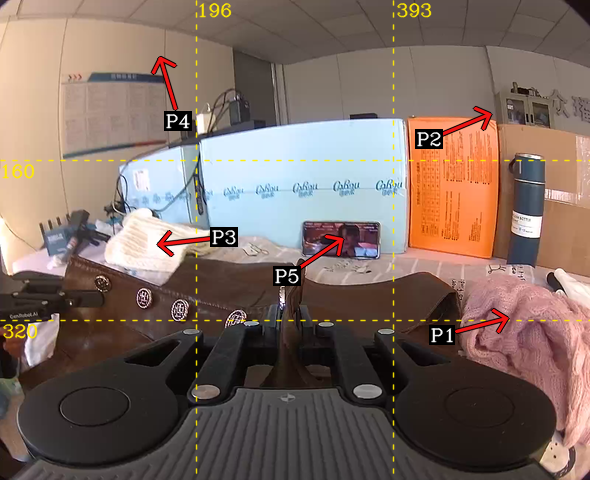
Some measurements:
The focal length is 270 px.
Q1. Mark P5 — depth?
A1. Its depth is about 0.555 m.

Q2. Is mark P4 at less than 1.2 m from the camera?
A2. No

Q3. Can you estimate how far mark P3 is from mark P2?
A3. I get 4.244 m.

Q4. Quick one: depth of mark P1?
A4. The camera is 0.192 m from mark P1.

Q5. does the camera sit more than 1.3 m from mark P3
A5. No

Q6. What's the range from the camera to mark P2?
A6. 2.745 m from the camera.

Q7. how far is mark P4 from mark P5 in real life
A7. 2.971 m or so.

